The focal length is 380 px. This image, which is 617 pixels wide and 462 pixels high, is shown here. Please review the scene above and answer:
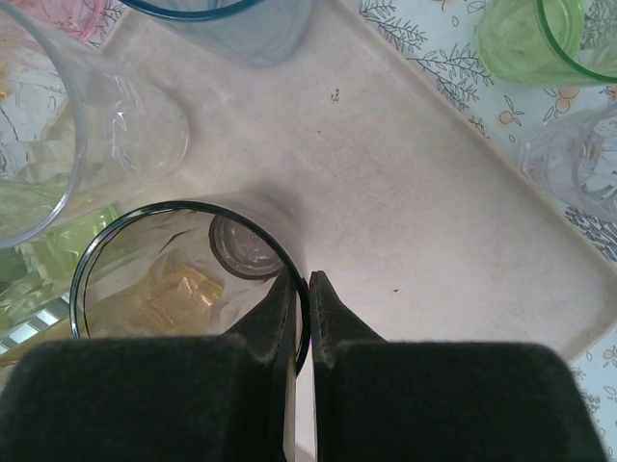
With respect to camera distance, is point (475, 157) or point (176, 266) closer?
point (176, 266)

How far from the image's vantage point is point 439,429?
0.030 metres

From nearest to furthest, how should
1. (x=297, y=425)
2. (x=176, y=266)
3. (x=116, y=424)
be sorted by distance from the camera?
(x=116, y=424) → (x=176, y=266) → (x=297, y=425)

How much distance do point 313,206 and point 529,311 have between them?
17.6 centimetres

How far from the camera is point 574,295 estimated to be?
271mm

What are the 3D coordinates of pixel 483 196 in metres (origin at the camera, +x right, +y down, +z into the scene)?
(0.118, -0.022, 0.257)

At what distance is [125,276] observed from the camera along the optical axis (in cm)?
15.3

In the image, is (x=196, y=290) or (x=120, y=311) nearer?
(x=120, y=311)

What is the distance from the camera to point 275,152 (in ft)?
0.834

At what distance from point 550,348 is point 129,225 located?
0.133 metres

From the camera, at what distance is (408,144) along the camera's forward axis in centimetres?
25.1

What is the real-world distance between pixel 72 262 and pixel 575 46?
36.0cm

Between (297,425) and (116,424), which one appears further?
(297,425)

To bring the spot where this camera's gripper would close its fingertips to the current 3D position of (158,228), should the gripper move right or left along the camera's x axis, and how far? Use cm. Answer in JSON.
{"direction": "left", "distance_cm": 6.4}

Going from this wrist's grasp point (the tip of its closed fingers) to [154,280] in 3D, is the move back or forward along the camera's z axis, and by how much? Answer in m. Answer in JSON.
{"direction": "forward", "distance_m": 0.021}

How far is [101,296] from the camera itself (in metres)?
0.142

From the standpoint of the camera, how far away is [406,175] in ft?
0.837

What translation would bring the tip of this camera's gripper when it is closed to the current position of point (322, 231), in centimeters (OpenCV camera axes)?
(1.0, -1.8, 11.6)

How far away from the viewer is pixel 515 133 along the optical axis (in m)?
0.251

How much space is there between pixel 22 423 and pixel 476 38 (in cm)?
27.6

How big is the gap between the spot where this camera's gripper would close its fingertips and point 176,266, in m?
0.072

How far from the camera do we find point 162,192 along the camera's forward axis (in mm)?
262

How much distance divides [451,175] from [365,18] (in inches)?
4.53

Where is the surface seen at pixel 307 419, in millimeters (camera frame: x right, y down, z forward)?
(-3, 151, 299)

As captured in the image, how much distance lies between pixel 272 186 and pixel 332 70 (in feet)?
0.276

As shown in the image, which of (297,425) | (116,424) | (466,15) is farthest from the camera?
(297,425)

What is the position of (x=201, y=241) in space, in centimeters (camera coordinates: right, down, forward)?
(-5.8, 0.6, 20.1)
